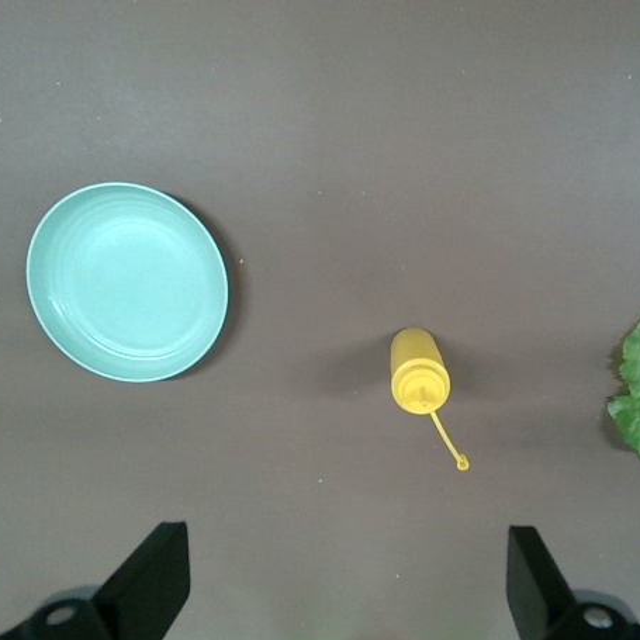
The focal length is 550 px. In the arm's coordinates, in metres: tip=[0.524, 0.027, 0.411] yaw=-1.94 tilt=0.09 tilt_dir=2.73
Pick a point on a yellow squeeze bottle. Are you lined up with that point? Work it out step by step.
Yellow squeeze bottle: at (421, 383)
Going straight down, the gripper lands at: (376, 316)
Offset right in the image ≈ 0.038 m
Offset up in the image ≈ -0.030 m
Image right, in the arm's axes = (cos(yaw), sin(yaw)) = (cos(-1.94), sin(-1.94)) = (-0.361, -0.933)
Image up, in the arm's axes = (-sin(yaw), cos(yaw)) = (0.933, -0.361)
Move = offset right × image right + offset up × image up = 0.038 × (-0.361, -0.933) + (-0.030) × (0.933, -0.361) = (-0.042, -0.025) m
New position = tip + move = (0.524, 0.027) + (-0.042, -0.025) = (0.482, 0.002) m
Length of the move = √((-0.042)² + (-0.025)²) = 0.049 m
Lined up (within 0.02 m)? 0.049 ≥ 0.02, so no
